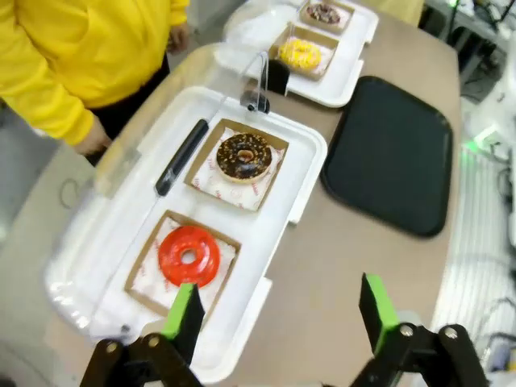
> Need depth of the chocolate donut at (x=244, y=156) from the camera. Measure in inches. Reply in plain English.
From where the picture was taken, the chocolate donut at (x=244, y=156) is about 18.8 in away.
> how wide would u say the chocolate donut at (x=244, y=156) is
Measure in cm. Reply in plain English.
The breadth of the chocolate donut at (x=244, y=156) is about 8.9 cm.
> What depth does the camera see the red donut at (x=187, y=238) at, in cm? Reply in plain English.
The red donut at (x=187, y=238) has a depth from the camera of 40.9 cm.
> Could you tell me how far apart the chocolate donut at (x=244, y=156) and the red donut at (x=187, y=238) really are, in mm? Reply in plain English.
The distance separating the chocolate donut at (x=244, y=156) and the red donut at (x=187, y=238) is roughly 165 mm.
